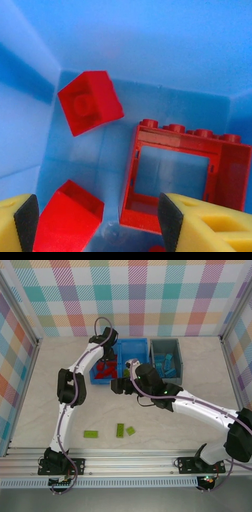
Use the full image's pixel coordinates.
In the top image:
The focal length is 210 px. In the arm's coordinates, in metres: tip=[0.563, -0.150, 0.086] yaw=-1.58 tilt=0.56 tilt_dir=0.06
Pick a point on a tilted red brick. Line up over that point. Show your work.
Tilted red brick: at (68, 218)
Going straight down, the gripper lands at: (100, 183)
Offset right in the image ≈ -0.017 m
Offset up in the image ≈ -0.014 m
Image right, in the arm's axes = (cos(yaw), sin(yaw)) = (cos(-1.58), sin(-1.58)) = (-0.009, -1.000)
Image up, in the arm's axes = (-sin(yaw), cos(yaw)) = (1.000, -0.009)
Move = offset right × image right + offset up × image up = -0.017 × (-0.009, -1.000) + (-0.014) × (1.000, -0.009) = (-0.014, 0.017) m
New position = tip + move = (0.563, -0.150) + (-0.014, 0.017) = (0.549, -0.133) m
Distance to move = √((-0.014)² + 0.017²) = 0.022 m
Lined up already (within 0.02 m)? 0.022 ≥ 0.02, so no
